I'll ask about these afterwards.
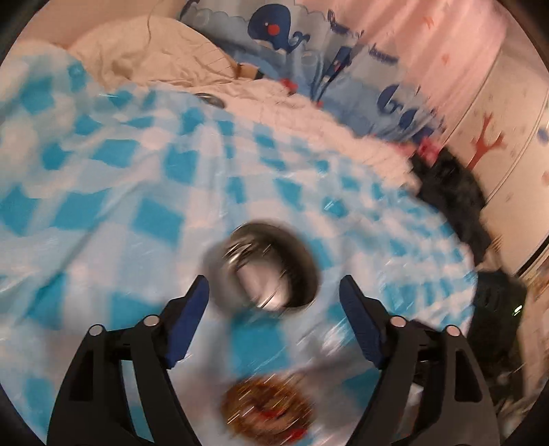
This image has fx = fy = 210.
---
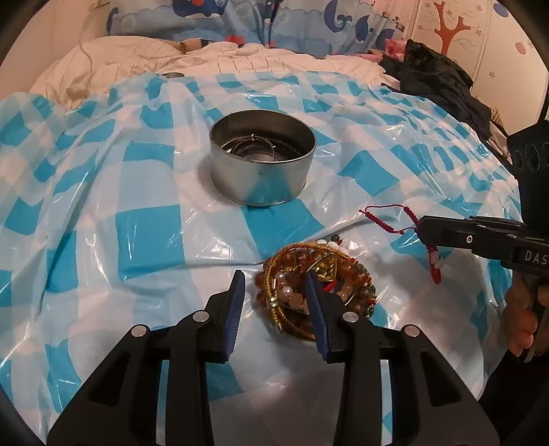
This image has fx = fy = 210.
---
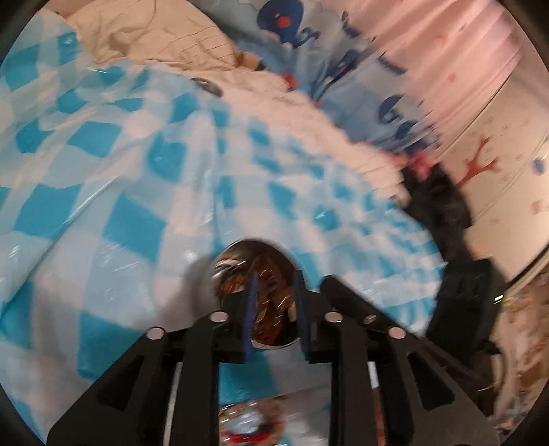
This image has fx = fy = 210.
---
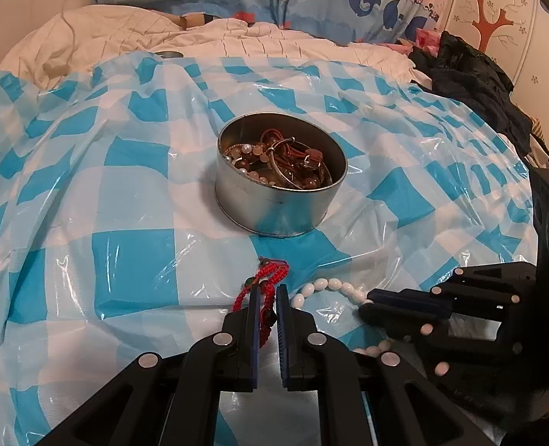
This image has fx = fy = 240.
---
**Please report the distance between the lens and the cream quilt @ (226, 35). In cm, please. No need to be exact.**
57 cm.

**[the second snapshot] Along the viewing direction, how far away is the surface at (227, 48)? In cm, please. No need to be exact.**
64 cm.

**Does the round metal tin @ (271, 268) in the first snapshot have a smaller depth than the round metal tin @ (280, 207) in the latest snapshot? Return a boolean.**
False

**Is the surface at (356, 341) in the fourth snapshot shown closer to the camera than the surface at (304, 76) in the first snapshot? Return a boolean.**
True

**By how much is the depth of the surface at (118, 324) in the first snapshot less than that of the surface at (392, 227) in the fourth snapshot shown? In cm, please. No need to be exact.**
6 cm.

